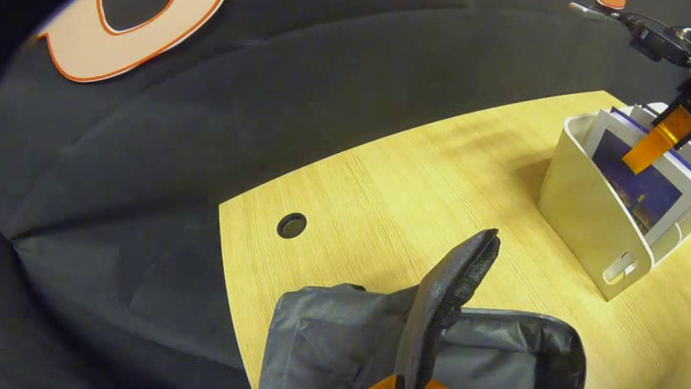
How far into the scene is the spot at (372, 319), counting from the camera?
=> 35.2 cm.
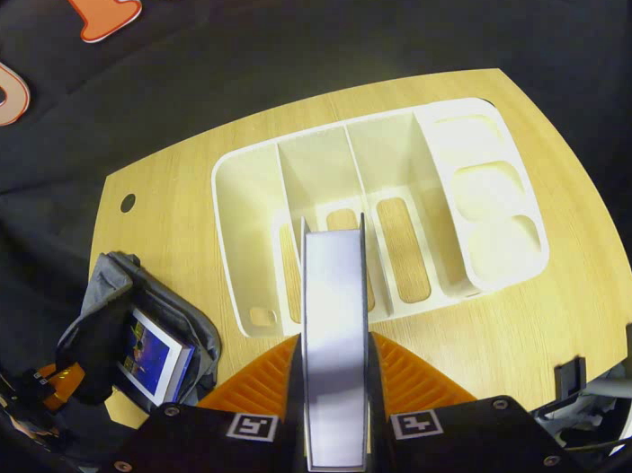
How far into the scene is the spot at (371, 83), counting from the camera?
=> 52.9 cm.
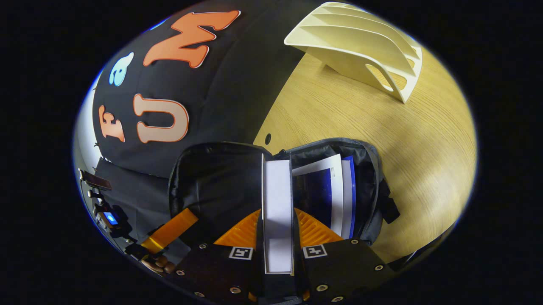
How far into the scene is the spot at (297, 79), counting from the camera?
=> 47.4 cm.
